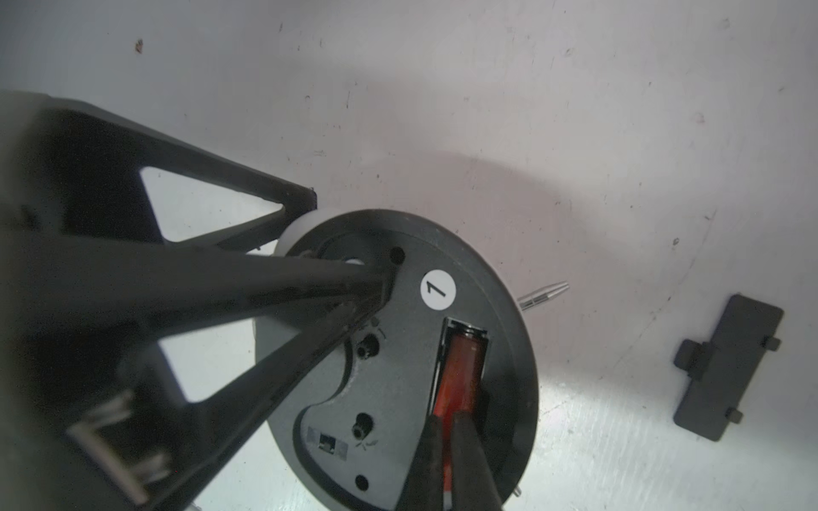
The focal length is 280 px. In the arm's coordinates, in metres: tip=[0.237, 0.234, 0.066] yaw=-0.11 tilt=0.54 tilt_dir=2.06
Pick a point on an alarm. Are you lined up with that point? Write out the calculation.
Alarm: pixel (398, 354)
Going straight down, the gripper lands at: (463, 370)
Error right in the image ~ -0.013 m
Error up in the image ~ 0.021 m
Image right, in the arm's axes = (cos(yaw), sin(yaw)) = (cos(-0.11), sin(-0.11)) = (0.994, -0.110)
Image up, in the arm's axes = (-sin(yaw), cos(yaw)) = (0.110, 0.994)
Move = error right * image right + error up * image up = -0.013 * (0.994, -0.110) + 0.021 * (0.110, 0.994) = (-0.011, 0.022) m
Goal = tip + move = (0.237, 0.234) + (-0.011, 0.022) = (0.226, 0.256) m
Distance to move = sqrt((-0.011)**2 + 0.022**2) = 0.025 m
Lined up (within 0.02 m)? 0.025 >= 0.02, so no
